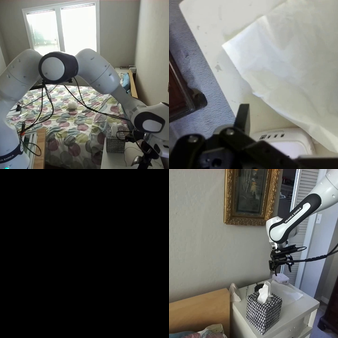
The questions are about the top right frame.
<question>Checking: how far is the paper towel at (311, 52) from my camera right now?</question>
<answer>0.269 m</answer>
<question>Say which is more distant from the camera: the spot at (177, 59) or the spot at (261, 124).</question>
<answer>The spot at (177, 59)</answer>
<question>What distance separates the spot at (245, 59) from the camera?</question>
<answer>0.302 m</answer>
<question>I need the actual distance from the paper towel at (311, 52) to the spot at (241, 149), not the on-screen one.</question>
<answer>0.205 m</answer>
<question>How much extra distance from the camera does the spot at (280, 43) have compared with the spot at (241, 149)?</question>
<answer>0.185 m</answer>
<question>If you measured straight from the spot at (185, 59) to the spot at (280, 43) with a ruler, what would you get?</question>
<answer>0.859 m</answer>
